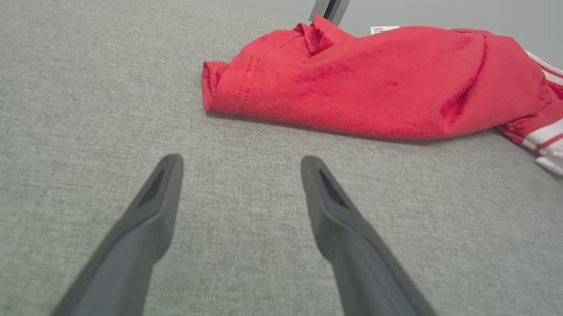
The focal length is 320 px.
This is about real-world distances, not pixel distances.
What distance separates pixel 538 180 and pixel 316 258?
19.5 cm

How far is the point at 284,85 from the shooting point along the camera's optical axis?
183 millimetres

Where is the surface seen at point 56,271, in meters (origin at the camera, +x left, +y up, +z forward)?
(0.081, -0.041, 0.106)

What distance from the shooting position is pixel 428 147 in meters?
0.22

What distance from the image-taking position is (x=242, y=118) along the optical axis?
7.32 inches

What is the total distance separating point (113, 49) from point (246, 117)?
10.6cm

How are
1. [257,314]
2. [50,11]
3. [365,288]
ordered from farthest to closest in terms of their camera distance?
[50,11], [257,314], [365,288]

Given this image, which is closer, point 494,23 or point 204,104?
point 204,104

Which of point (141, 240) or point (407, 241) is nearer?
point (141, 240)

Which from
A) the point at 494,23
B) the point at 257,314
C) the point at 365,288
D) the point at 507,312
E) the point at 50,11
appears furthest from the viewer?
the point at 494,23

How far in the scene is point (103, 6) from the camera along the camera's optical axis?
0.793 feet

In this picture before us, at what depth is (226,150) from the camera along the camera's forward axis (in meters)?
0.17

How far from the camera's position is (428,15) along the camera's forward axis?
695 millimetres

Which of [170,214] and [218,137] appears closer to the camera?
[170,214]

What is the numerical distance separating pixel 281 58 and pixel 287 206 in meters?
0.10

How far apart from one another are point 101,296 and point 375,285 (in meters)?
0.05

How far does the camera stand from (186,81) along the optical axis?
196 mm

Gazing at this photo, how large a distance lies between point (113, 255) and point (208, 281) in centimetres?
6.1

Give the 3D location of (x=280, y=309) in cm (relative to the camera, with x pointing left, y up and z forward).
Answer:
(0.1, -5.8, 12.4)

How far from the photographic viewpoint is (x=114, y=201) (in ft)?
0.42

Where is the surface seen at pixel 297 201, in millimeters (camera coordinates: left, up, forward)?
(-8, -22, 158)

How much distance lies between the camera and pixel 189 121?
173 millimetres

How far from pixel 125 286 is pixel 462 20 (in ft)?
2.76
